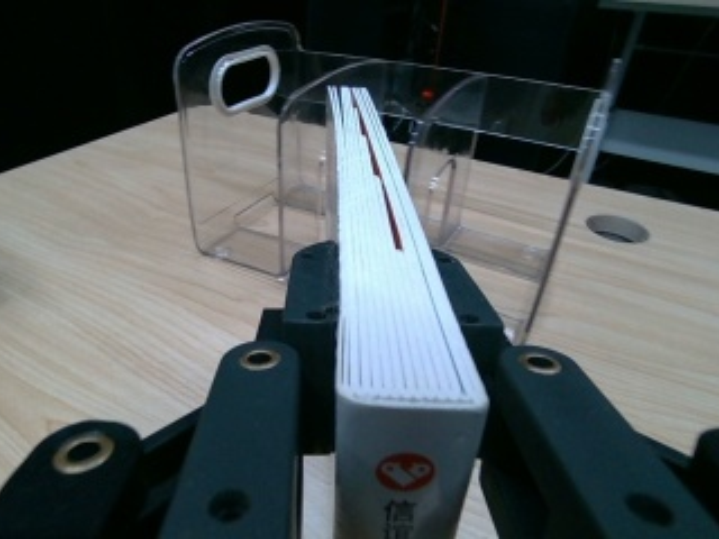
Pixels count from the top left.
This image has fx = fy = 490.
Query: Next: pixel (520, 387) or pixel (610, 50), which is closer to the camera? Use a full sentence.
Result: The nearer to the camera, of pixel (520, 387) and pixel (610, 50), is pixel (520, 387).
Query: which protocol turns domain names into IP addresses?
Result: DNS
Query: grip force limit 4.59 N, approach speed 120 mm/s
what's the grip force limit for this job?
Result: 4.59 N
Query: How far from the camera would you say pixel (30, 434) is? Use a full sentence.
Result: The depth of pixel (30, 434) is 9.0 inches.
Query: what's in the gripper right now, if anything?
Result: a white book
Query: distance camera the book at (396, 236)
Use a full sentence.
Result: Looking through the camera, the book at (396, 236) is about 3.9 inches away.
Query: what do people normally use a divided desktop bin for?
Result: sorting and storing small items
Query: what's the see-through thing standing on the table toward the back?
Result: a clear plastic organizer
